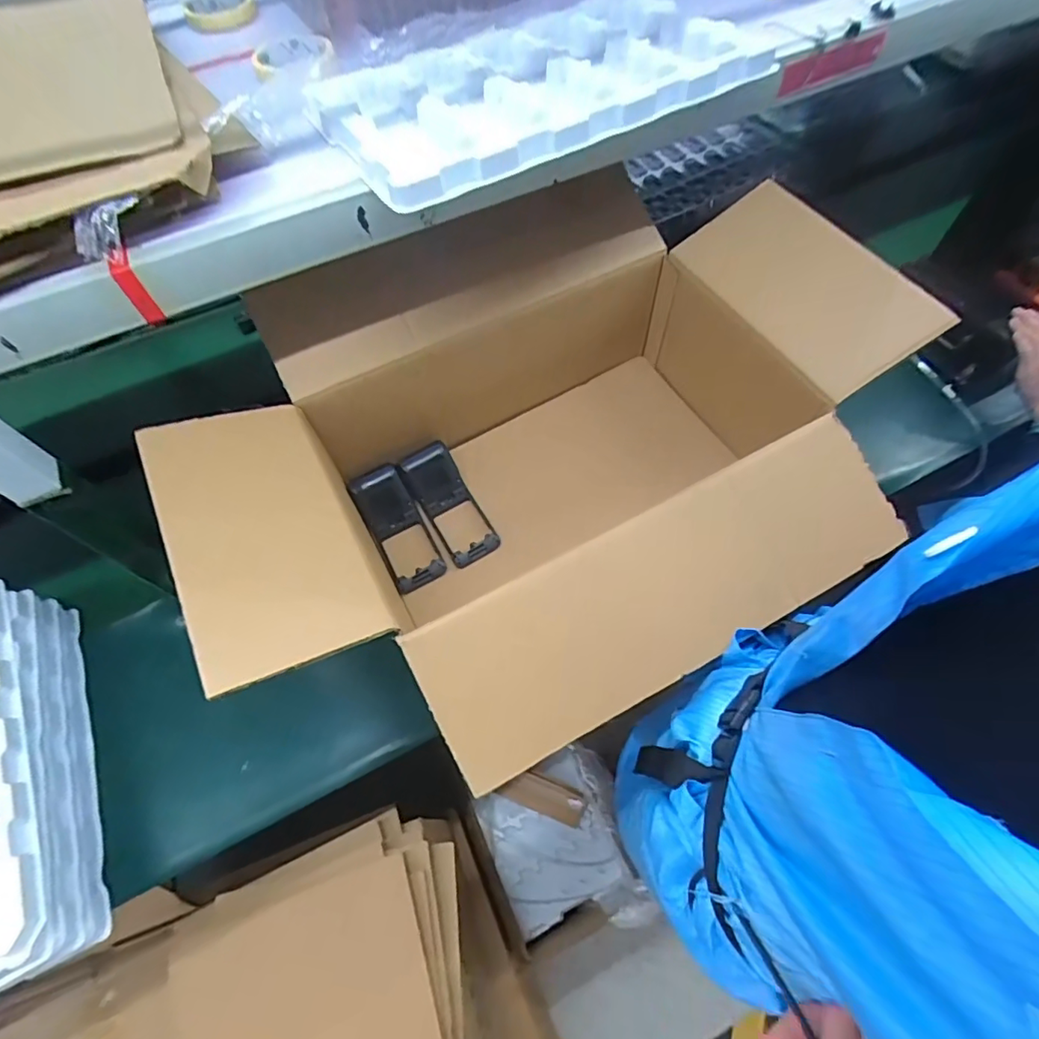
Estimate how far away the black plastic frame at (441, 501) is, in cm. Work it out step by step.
Edges: (417, 450), (481, 558)
Real size ≈ 18.2 cm
Apparent size = sqrt((481 - 417)^2 + (558 - 450)^2) = 126 px
Focal length ≈ 530 px
Distance = focal length * real size / apparent size = 530 * 18.2 / 126 = 76.6 cm
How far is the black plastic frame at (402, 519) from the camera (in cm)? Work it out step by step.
Edges: (369, 471), (426, 584)
Real size ≈ 18.0 cm
Apparent size = sqrt((426 - 369)^2 + (584 - 471)^2) = 127 px
Distance = focal length * real size / apparent size = 530 * 18.0 / 127 = 75.1 cm
